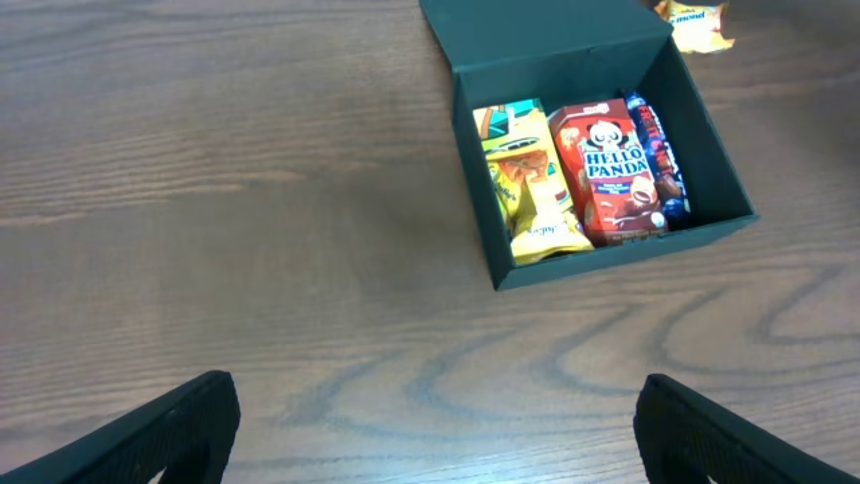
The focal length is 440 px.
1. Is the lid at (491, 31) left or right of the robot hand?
right
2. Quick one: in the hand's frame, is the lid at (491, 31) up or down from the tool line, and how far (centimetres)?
up 7.0 centimetres
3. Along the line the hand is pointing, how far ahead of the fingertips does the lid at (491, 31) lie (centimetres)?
38.2 centimetres
